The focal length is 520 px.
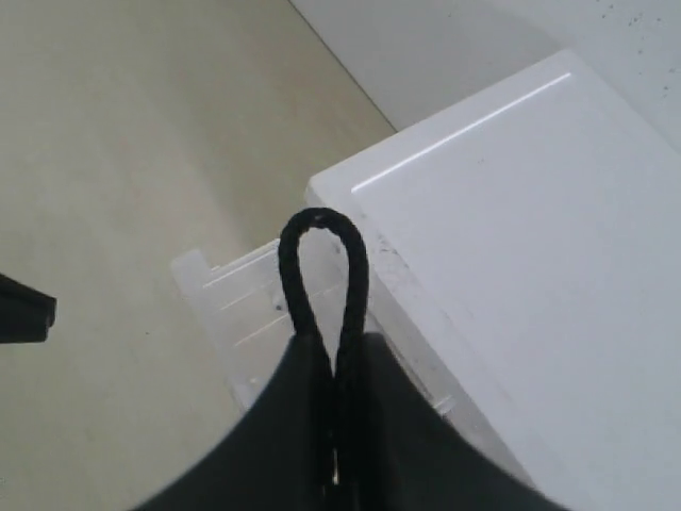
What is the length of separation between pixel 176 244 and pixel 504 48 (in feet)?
1.174

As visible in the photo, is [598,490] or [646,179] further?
[646,179]

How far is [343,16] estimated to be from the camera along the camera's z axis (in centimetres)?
62.3

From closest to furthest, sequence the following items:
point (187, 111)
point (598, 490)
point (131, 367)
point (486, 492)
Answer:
point (486, 492), point (598, 490), point (131, 367), point (187, 111)

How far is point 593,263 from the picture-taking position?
1.069 ft

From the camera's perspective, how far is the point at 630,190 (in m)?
0.358

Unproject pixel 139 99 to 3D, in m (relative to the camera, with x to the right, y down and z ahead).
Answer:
(-0.226, -0.150, 0.601)

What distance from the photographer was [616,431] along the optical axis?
280mm

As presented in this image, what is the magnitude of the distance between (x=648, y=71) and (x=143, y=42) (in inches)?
21.28

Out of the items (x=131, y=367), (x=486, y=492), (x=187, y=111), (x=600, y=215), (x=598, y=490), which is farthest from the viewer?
(x=187, y=111)

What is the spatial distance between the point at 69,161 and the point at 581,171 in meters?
0.485

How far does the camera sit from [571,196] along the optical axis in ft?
1.137

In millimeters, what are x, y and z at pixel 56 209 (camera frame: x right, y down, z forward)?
(-279, -22, 524)

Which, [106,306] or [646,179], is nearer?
[646,179]

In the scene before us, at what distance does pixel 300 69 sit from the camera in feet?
2.180

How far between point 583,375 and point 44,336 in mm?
301

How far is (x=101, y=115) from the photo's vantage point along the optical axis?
1.911 ft

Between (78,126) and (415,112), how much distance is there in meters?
0.369

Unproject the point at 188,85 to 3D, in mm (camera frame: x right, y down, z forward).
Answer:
(-176, -172, 622)

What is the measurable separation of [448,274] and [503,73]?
24.1 cm

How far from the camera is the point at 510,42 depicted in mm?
441

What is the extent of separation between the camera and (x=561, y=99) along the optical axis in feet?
1.261

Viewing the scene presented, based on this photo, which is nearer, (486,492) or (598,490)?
(486,492)
